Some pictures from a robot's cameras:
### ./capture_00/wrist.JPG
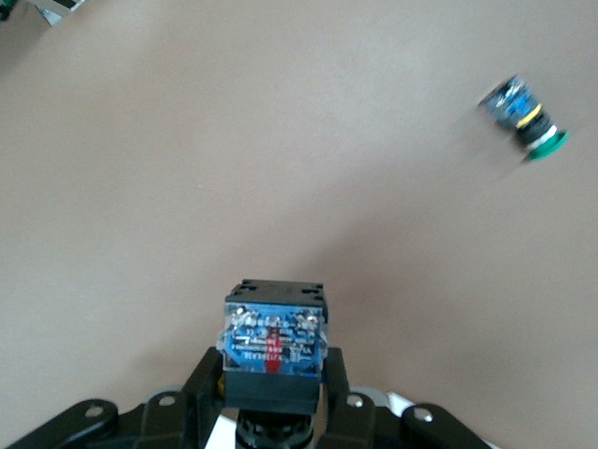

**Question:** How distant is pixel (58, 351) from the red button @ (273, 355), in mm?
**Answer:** 512 millimeters

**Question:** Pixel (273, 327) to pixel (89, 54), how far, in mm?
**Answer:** 440 millimeters

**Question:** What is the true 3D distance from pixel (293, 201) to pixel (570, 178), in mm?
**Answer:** 288 millimeters

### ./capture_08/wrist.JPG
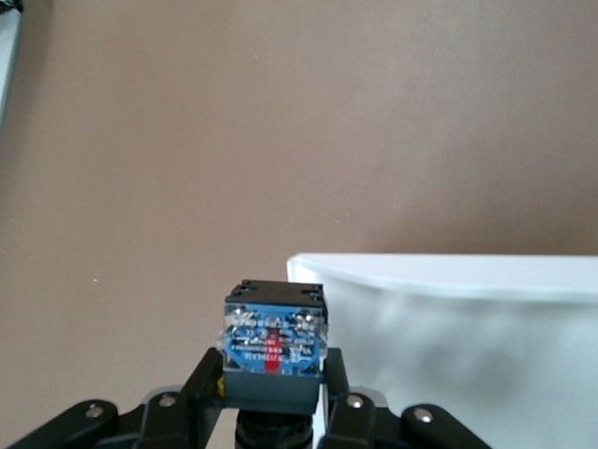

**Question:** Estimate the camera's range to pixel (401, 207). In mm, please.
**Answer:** 341 millimeters

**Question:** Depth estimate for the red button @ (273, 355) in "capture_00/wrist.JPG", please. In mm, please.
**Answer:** 127 millimeters

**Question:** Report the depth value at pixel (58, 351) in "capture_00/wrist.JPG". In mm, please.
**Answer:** 513 millimeters

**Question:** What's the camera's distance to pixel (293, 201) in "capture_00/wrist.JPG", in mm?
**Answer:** 435 millimeters

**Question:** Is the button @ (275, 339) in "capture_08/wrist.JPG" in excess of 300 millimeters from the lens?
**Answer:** nope

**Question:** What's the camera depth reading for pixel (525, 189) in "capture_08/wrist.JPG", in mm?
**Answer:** 307 millimeters

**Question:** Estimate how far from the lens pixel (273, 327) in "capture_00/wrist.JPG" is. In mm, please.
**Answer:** 128 millimeters

